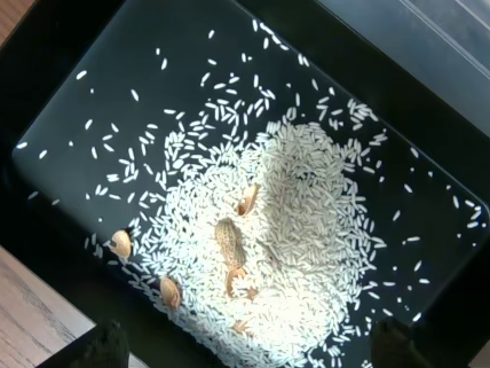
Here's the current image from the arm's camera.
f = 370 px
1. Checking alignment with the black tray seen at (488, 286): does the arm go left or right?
Right
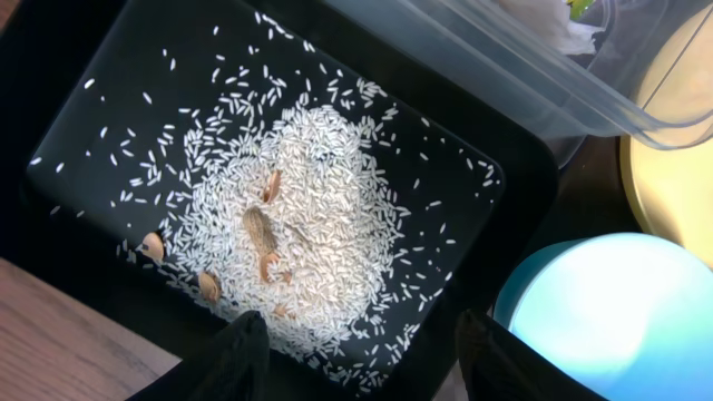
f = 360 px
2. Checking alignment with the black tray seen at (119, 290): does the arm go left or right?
Left
